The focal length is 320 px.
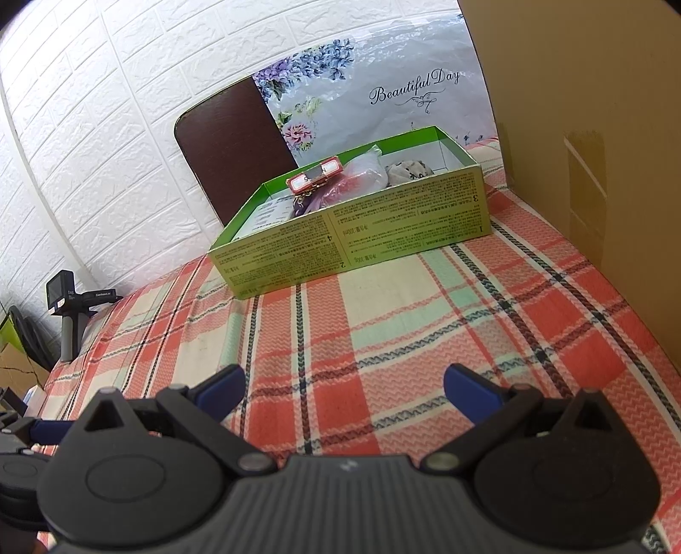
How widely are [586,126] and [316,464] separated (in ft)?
0.709

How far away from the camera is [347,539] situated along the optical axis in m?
0.038

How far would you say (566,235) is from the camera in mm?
213

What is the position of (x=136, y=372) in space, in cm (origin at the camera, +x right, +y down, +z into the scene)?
(-25.4, 8.9, 30.8)

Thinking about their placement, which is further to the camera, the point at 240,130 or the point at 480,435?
the point at 240,130

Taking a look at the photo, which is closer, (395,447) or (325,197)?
(395,447)

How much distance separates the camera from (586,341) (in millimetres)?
146

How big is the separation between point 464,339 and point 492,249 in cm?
10.1

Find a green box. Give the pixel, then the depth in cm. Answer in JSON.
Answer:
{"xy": [353, 243], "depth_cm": 28.0}

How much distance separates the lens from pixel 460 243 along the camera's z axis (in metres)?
0.270

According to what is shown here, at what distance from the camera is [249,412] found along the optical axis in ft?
0.657

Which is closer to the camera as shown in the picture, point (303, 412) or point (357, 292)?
point (303, 412)

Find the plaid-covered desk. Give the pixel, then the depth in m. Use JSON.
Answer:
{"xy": [425, 323], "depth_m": 0.213}

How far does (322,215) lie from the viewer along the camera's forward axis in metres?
0.265

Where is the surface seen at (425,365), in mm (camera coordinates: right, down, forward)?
(46, 42, 186)

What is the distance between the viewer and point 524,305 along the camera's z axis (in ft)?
0.618

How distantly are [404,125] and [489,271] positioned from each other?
0.352 m

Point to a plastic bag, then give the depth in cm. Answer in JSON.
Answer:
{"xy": [362, 179], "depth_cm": 29.4}

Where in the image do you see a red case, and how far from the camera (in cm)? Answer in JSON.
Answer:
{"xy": [313, 177], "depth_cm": 30.2}

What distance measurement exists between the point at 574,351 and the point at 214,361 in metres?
0.278

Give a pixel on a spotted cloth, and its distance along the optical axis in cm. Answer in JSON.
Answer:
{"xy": [408, 171], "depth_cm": 30.6}

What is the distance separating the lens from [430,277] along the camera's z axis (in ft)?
0.820
